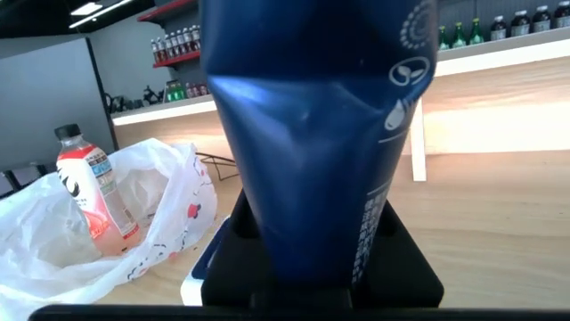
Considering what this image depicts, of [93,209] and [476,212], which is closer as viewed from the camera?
[476,212]

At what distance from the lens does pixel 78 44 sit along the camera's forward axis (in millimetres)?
682

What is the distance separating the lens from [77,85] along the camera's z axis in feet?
2.308

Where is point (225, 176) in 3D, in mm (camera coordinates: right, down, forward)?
(-137, 42, 680)

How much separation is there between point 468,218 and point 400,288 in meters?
0.365

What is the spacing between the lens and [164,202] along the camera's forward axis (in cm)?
41.1

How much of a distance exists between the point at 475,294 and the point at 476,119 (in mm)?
310

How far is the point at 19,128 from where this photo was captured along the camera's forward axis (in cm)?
76.5

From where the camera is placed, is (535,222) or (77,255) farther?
(77,255)

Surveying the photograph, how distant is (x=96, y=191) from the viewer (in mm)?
435

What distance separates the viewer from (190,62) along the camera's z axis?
226.0 cm

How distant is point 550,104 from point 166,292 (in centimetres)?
59.4

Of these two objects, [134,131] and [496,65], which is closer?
[496,65]

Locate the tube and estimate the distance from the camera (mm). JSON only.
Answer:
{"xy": [311, 134], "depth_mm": 48}

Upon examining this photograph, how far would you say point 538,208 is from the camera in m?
0.350

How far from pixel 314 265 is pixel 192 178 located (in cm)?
43.6

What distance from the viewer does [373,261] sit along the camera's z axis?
0.073 meters

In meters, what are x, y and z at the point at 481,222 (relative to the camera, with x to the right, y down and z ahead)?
(0.239, 0.077, 0.351)
